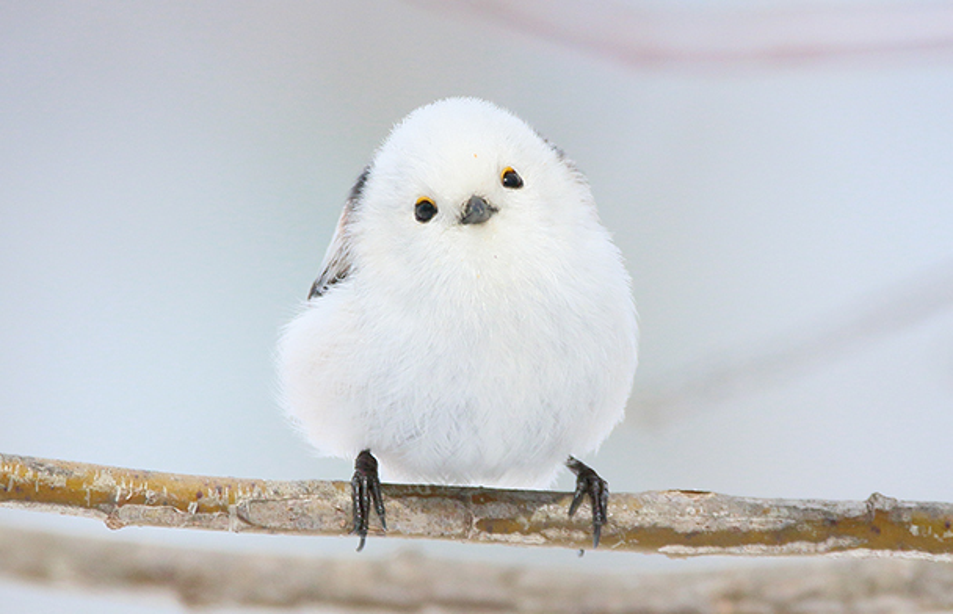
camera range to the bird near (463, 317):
8.0 in
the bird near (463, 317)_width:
2.1 in
